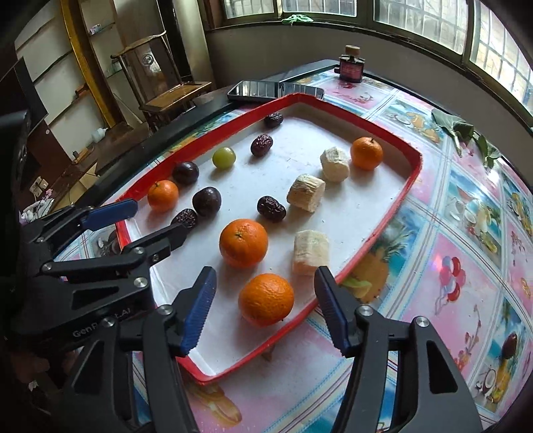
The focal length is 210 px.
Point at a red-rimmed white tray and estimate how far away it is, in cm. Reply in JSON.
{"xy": [354, 211], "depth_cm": 17.7}
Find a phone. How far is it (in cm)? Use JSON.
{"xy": [252, 91], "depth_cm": 31.5}
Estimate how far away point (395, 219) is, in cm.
16.9
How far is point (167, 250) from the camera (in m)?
0.120
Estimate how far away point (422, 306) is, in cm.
12.2
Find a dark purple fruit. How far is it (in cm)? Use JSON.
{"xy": [208, 199], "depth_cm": 17.6}
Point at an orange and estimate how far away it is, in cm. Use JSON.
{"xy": [267, 298], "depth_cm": 11.4}
